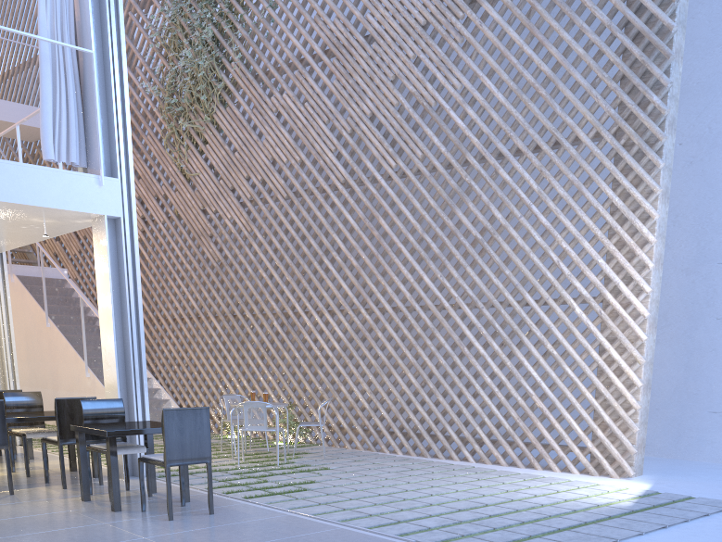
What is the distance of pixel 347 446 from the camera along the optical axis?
202 inches

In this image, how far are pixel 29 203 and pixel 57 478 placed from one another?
4.13 ft

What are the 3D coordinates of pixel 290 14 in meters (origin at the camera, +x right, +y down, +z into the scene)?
(-0.45, -1.51, 5.75)

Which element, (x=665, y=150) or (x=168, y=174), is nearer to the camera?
(x=665, y=150)

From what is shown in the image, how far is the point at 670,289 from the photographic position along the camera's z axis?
4892 millimetres

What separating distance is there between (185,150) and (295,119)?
1.15m

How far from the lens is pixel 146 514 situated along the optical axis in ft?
9.29

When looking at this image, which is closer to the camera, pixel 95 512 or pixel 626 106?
pixel 95 512

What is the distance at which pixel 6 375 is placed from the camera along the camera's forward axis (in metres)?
5.20

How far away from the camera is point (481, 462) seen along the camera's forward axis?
447 centimetres

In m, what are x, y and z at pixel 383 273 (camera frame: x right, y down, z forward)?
(0.14, 0.03, 5.12)

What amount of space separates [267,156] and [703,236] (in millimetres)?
2878

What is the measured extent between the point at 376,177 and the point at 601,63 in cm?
158

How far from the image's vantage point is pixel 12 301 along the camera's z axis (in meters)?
7.20

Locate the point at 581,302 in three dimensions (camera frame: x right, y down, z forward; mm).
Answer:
(1170, 168, 4253)

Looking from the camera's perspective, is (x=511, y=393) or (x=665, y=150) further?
(x=511, y=393)

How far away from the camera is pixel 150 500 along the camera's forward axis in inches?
123

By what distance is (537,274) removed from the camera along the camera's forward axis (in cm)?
563

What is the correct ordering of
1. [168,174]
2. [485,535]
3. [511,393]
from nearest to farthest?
[485,535] < [511,393] < [168,174]

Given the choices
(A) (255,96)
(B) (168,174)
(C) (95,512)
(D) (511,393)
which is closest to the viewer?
(C) (95,512)

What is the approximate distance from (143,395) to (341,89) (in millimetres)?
2436

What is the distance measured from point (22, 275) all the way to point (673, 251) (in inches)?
213

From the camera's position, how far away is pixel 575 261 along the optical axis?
4194 mm
